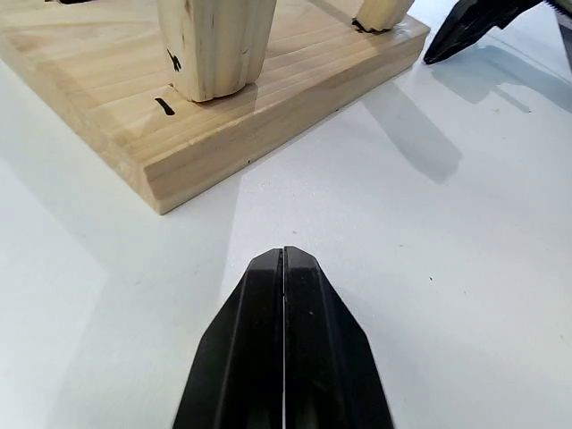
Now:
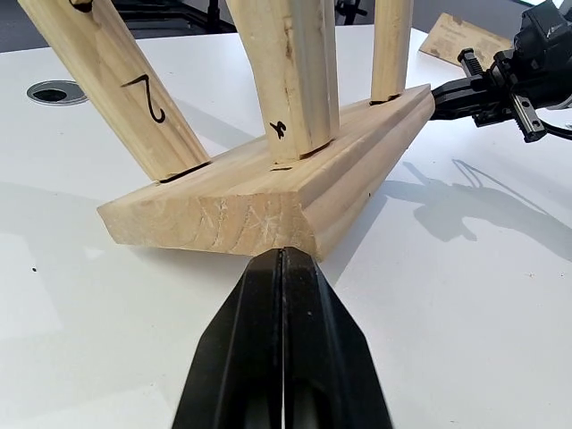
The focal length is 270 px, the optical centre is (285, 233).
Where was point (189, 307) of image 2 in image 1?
[53, 144]
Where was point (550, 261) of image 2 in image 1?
[519, 99]
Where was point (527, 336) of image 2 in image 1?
[493, 163]
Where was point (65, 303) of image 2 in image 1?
out of view
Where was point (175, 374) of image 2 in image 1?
[33, 215]
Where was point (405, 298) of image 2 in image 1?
[354, 130]
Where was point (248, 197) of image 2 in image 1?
moved
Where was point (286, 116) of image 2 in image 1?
moved
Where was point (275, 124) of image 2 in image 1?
moved
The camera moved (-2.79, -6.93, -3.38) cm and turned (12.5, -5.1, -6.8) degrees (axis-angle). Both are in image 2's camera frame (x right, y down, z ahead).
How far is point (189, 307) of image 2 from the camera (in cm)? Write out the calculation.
In image 1: (53, 144)
Lens distortion: small
Corrected for the turn = (53, 144) rotated by (-12.5, 5.1, 6.8) degrees = (110, 187)
Parallax in y = 187 - 307 = -120 px
Pixels from centre = 187 - 233 = -46 px
Depth = (focal length × move down - pixels from centre × move ahead) / parallax = (270 × (-6.93) - (-46) × (-3.38)) / (-120) = (-1871.1 - 155.48) / (-120) = -2026.58 / (-120) = 16.9 cm
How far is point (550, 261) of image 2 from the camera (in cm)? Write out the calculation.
In image 1: (519, 99)
Lens distortion: small
Corrected for the turn = (519, 99) rotated by (-12.5, 5.1, 6.8) degrees = (557, 187)
Parallax in y = 187 - 261 = -74 px
Pixels from centre = 187 - 233 = -46 px
Depth = (focal length × move down - pixels from centre × move ahead) / parallax = (270 × (-6.93) - (-46) × (-3.38)) / (-74) = (-1871.1 - 155.48) / (-74) = -2026.58 / (-74) = 27.4 cm
